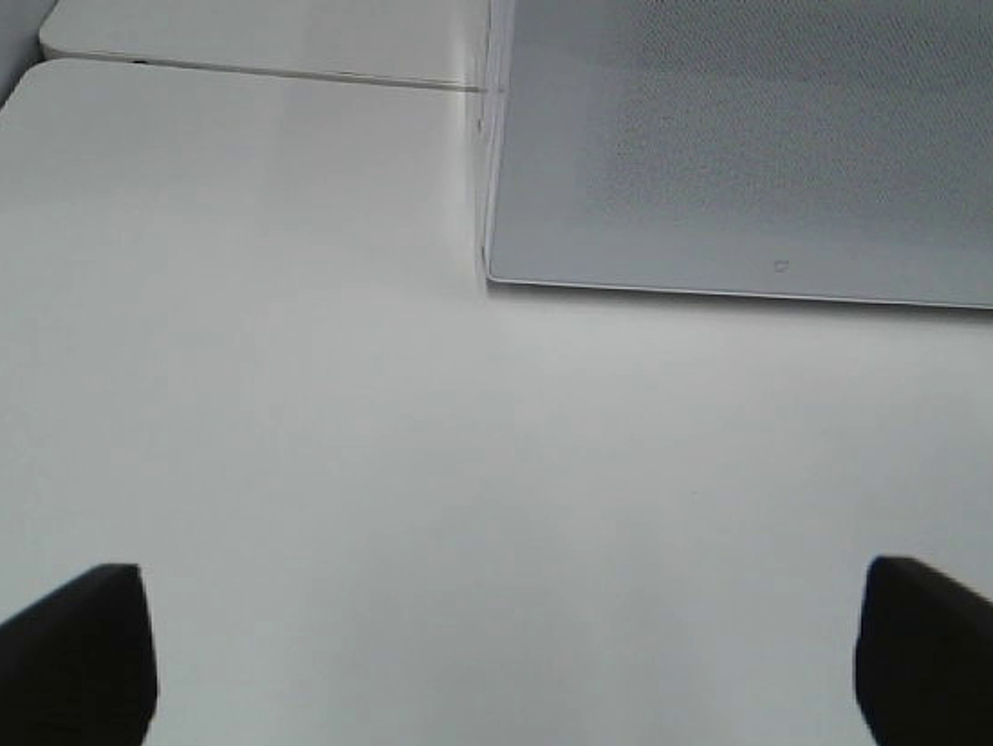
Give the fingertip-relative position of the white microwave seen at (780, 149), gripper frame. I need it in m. 0.144 meters to the right, then 0.027 meters up, then 0.371 meters forward
